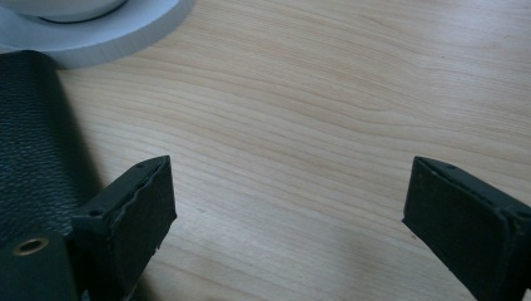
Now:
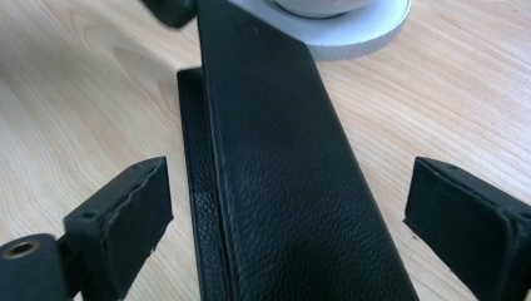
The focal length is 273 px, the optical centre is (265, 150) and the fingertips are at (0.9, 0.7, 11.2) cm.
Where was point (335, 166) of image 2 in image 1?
[12, 181]
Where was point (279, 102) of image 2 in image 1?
out of view
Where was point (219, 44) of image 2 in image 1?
out of view
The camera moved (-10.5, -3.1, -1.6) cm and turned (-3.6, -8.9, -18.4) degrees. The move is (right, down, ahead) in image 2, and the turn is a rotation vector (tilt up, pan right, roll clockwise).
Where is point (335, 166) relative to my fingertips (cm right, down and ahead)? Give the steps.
In image 1: (12, 181)
Lens distortion: small
With the camera's turn undone = (12, 181) rotated by (3.6, 8.9, 18.4) degrees = (85, 96)
Disparity in x = 85 - 335 = -250 px
Pixels from centre = 85 - 265 = -180 px
Depth = (focal length * move right - pixels from centre * move ahead) / disparity = (273 * (-10.5) - (-180) * (-1.6)) / (-250) = (-2866.5 - 288) / (-250) = -3154.5 / (-250) = 12.6 cm
Right of the camera = (x - centre x) * depth / focal length = (335 - 265) * 12.6 / 273 = 3.2 cm
Down from the camera = (y - centre y) * depth / focal length = (166 - 150) * 12.6 / 273 = 0.7 cm
From the fingertips = (right, down, depth) - fingertips = (3.2, 0.7, 12.6) - (0.9, 0.7, 11.2) = (2.3, 0.0, 1.4) cm
Between the fingers? maybe
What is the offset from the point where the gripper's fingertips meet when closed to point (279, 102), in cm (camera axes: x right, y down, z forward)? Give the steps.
In image 1: out of view, so can't triangulate
Depth by eye ≈ 13.4 cm
Right of the camera = (x - centre x) * depth / focal length = (279 - 265) * 13.4 / 273 = 0.7 cm
Down from the camera = (y - centre y) * depth / focal length = (102 - 150) * 13.4 / 273 = -2.4 cm
From the fingertips = (right, down, depth) - fingertips = (0.7, -2.4, 13.4) - (0.9, 0.7, 11.2) = (-0.2, -3.1, 2.2) cm
Between the fingers? no
